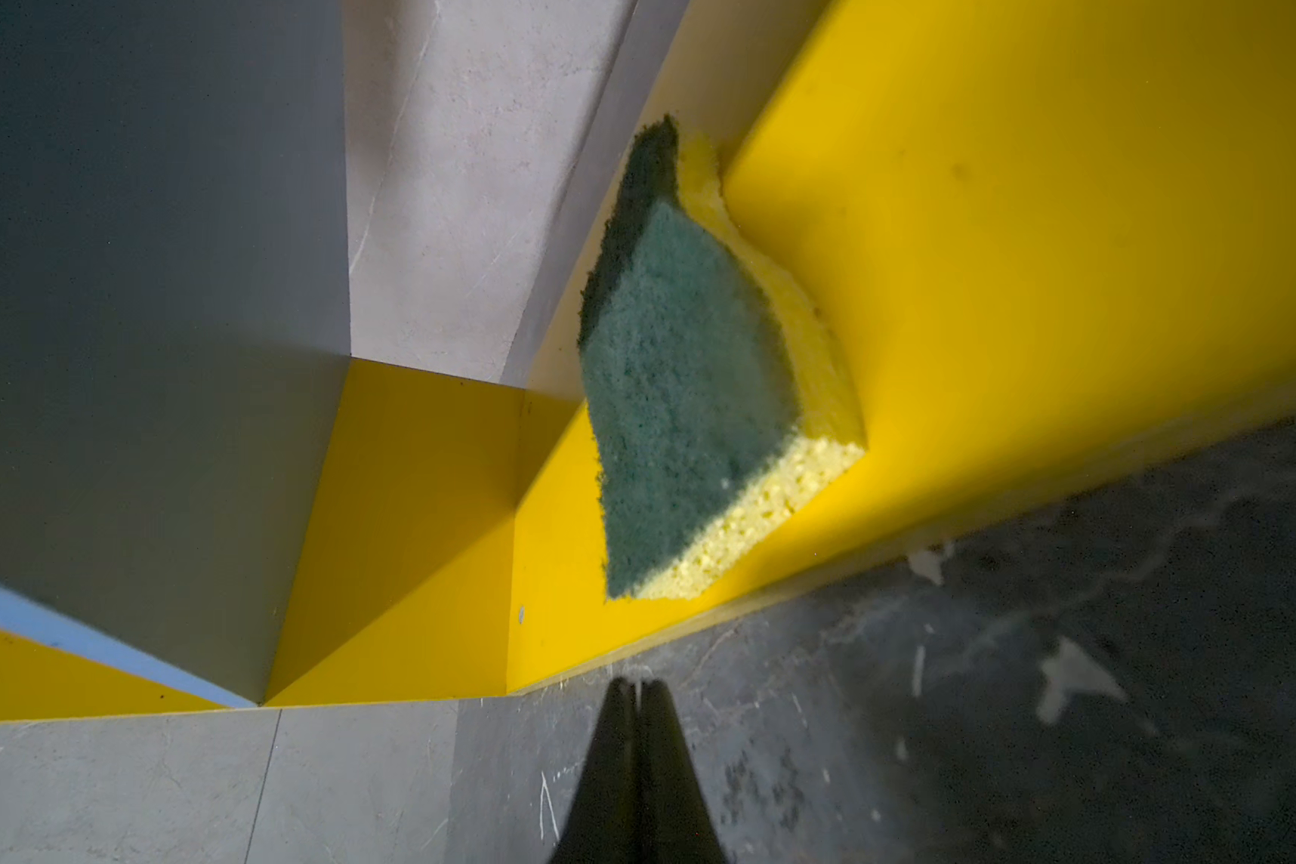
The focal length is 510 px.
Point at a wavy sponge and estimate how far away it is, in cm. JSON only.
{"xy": [715, 381], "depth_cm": 9.2}
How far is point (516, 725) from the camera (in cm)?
30.8
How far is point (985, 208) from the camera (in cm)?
7.2
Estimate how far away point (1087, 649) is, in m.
0.064
